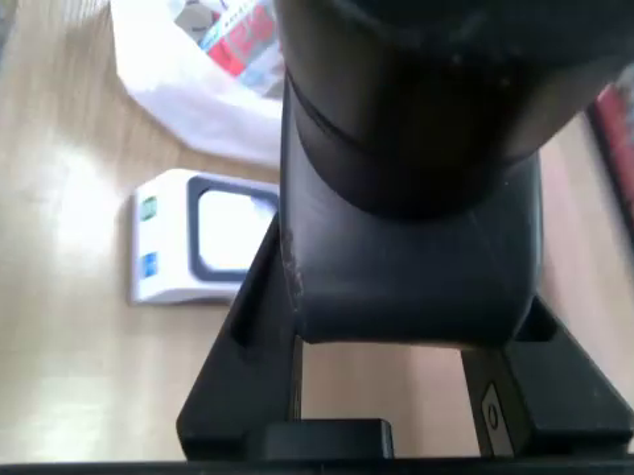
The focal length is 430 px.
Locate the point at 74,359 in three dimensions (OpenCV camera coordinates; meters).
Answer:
(-0.160, 0.081, 0.292)

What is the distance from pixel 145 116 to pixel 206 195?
0.377 ft

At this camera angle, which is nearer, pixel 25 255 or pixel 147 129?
pixel 25 255

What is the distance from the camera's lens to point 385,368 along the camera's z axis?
0.522 metres

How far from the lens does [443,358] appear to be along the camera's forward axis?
527 millimetres

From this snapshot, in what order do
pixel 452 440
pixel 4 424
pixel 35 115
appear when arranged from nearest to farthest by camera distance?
pixel 4 424 < pixel 35 115 < pixel 452 440

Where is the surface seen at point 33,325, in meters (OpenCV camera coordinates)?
(-0.180, 0.056, 0.282)

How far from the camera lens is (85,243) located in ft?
1.050

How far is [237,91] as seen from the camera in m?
0.362

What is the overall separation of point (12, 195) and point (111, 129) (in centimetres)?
9.7

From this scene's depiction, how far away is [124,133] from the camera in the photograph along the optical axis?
371mm

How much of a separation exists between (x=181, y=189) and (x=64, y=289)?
0.104 metres

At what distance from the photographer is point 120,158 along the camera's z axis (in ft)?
1.186

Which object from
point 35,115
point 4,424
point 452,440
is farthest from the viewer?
point 452,440

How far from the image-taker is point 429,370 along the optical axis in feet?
1.755

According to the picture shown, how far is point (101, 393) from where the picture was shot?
29.6 cm

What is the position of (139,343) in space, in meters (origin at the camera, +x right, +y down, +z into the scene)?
(-0.130, 0.079, 0.325)

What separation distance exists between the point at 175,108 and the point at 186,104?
0.040ft

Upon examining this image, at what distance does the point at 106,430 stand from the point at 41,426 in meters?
0.038

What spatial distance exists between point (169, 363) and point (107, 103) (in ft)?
0.726

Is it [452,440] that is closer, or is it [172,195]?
[172,195]

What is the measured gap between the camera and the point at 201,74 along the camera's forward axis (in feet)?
1.100

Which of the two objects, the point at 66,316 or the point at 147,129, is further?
the point at 147,129
